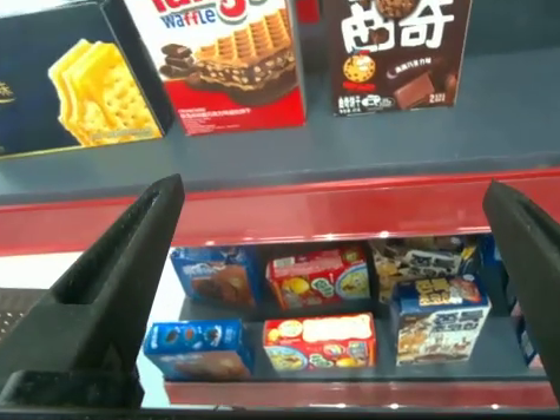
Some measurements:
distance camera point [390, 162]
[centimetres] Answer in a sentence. The camera sees point [390, 162] at a depth of 24.9 centimetres.
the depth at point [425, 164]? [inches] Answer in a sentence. In camera coordinates, point [425, 164] has a depth of 9.6 inches.
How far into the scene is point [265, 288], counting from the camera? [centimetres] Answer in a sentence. In camera coordinates, point [265, 288] has a depth of 65.7 centimetres.
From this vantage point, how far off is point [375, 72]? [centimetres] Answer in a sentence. Point [375, 72] has a depth from the camera of 26.3 centimetres.
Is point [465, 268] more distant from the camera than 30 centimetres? yes
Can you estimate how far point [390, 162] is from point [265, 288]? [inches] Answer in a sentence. The distance of point [265, 288] from point [390, 162] is about 17.7 inches.
